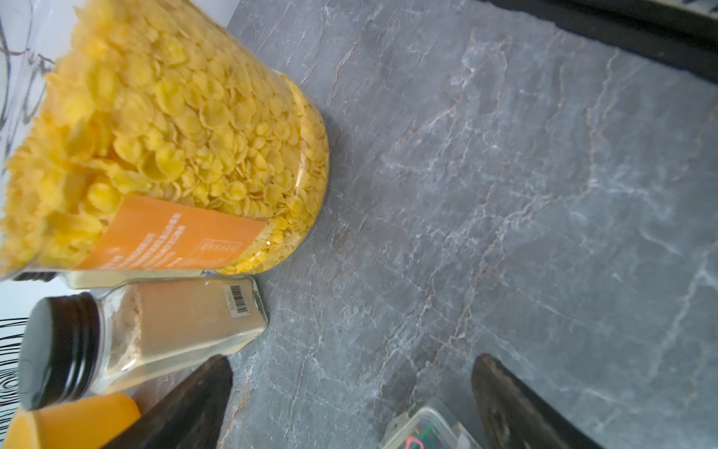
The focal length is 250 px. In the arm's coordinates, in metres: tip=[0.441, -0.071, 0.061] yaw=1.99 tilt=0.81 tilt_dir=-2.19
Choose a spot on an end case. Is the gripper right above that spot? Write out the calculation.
End case: at (423, 432)
Where the gripper would land: (395, 341)
Gap right in the picture: about 0.012 m
Gap up in the picture: about -0.039 m
Picture right, in the arm's axes = (cos(yaw), sin(yaw)) = (cos(1.99), sin(1.99)) = (-0.407, 0.913)
Picture up, in the arm's axes = (-sin(yaw), cos(yaw)) = (-0.913, -0.407)
Move = gap right * picture right + gap up * picture up = 0.012 * (-0.407, 0.913) + (-0.039) * (-0.913, -0.407) = (0.031, 0.027) m
Target = tip + move = (0.441, -0.071) + (0.031, 0.027) = (0.472, -0.044) m
Distance to move = sqrt(0.031^2 + 0.027^2) = 0.041 m
Lined up (within 0.02 m)? 0.041 >= 0.02, so no
